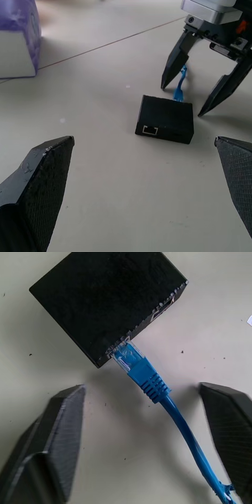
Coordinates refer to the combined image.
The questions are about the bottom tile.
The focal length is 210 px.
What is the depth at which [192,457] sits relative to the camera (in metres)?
0.100

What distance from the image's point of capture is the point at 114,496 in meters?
0.098

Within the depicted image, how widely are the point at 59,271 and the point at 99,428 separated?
0.075 metres

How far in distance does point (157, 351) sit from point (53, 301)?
0.180ft

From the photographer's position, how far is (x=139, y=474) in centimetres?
10.0

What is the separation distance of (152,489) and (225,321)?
9.5 cm

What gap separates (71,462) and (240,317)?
0.362ft

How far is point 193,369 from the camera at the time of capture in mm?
108

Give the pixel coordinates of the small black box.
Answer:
[107,299]

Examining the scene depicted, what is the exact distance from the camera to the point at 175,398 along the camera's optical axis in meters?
0.105

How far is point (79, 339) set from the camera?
0.288ft

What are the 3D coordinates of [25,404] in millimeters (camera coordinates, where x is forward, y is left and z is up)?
(102, 50, -13)

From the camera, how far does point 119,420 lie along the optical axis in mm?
103

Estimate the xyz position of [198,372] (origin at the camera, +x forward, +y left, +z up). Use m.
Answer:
(0.108, -0.038, 0.003)

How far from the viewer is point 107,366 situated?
10.6 centimetres
